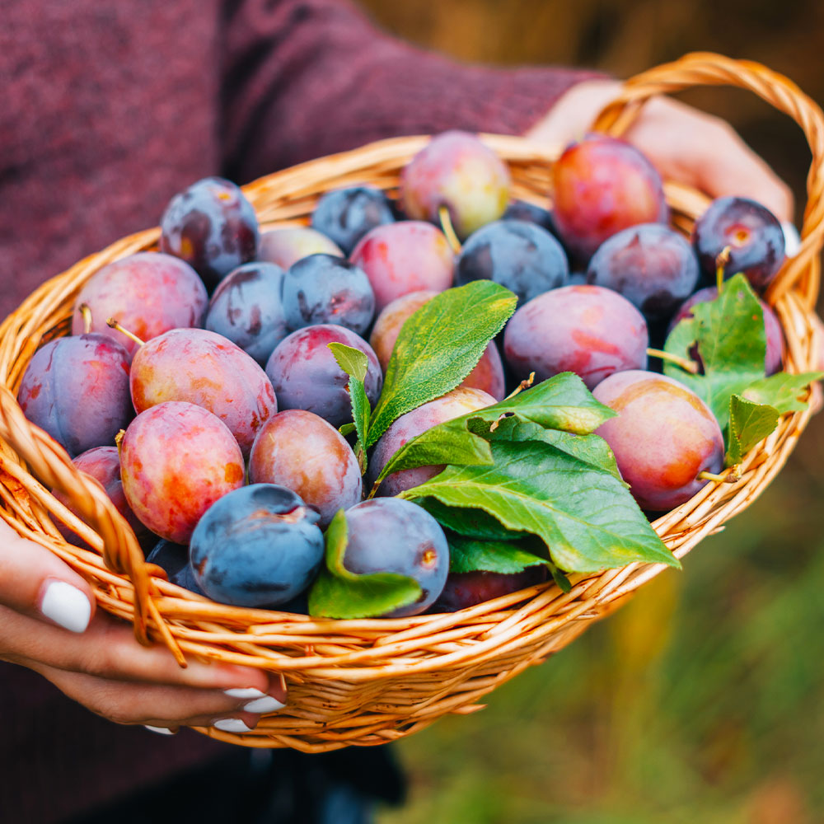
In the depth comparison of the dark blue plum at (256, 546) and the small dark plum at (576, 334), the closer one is the dark blue plum.
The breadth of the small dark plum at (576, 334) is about 3.5 cm.
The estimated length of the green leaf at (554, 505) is 7.2 cm.
